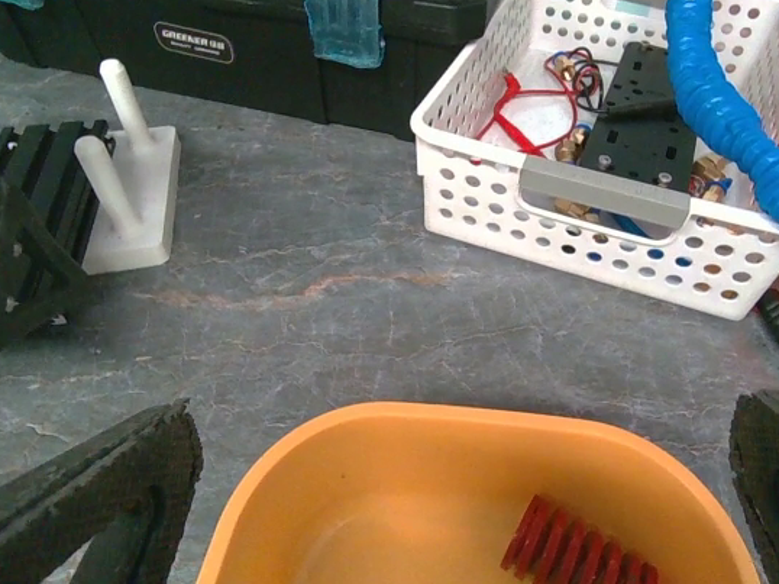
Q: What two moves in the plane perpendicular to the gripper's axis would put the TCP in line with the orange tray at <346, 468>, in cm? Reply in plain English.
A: To line the gripper up with the orange tray at <346, 468> in its own frame, it should move 3.8 cm to the left and 9.8 cm down.
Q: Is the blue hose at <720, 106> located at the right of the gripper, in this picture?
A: yes
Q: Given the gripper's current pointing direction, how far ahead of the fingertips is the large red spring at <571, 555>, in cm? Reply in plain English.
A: Depth-wise, along the approach, the large red spring at <571, 555> lies in front of the fingers by 5.5 cm.
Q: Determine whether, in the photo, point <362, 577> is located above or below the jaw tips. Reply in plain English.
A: Point <362, 577> appears below the jaw tips in the photo.
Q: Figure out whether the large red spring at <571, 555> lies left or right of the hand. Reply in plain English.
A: The large red spring at <571, 555> is positioned to the gripper's right.
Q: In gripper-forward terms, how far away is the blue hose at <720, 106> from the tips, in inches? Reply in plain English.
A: The forward offset of the blue hose at <720, 106> from the gripper's fingertips along the gripper's axis is 7.9 in.
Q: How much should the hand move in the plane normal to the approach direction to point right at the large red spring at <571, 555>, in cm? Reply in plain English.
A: The in-plane displacement from the gripper axis to the large red spring at <571, 555> amounts to 4.3 cm to the right and 11.7 cm down.
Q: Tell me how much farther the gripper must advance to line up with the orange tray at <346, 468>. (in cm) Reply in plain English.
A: Only counting the approach direction, the orange tray at <346, 468> is forward of the fingertip plane by 7.5 cm.
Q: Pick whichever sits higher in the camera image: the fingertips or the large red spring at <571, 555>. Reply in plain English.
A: In the camera image, the fingertips appear higher than the large red spring at <571, 555>.
